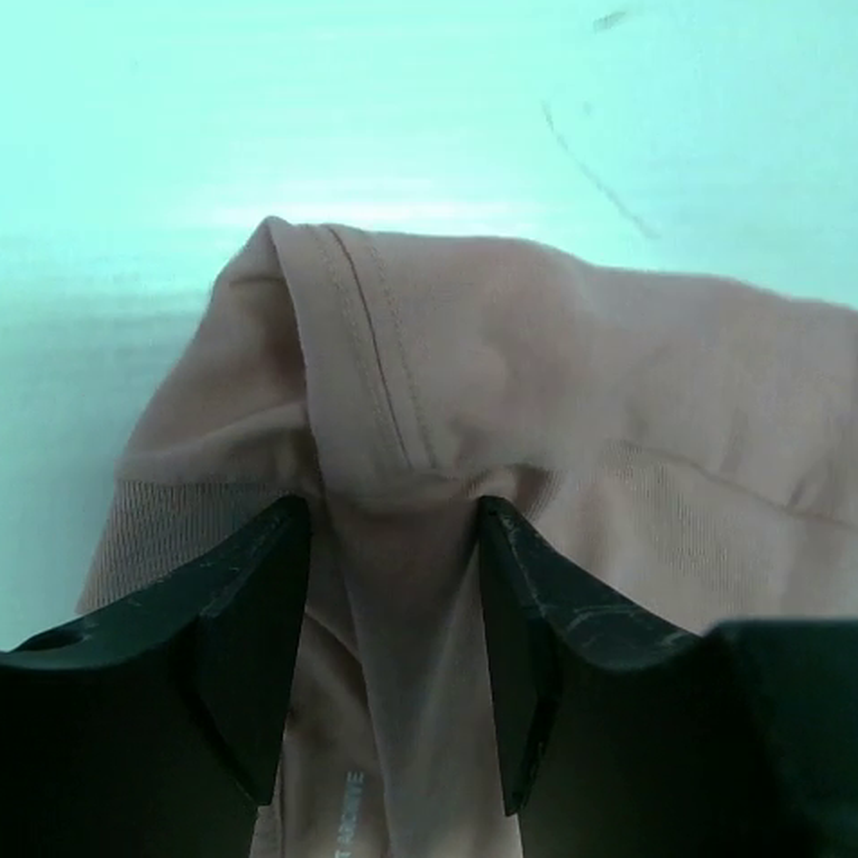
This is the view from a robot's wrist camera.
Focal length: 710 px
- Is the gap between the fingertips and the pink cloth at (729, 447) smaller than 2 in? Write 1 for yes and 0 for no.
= 0
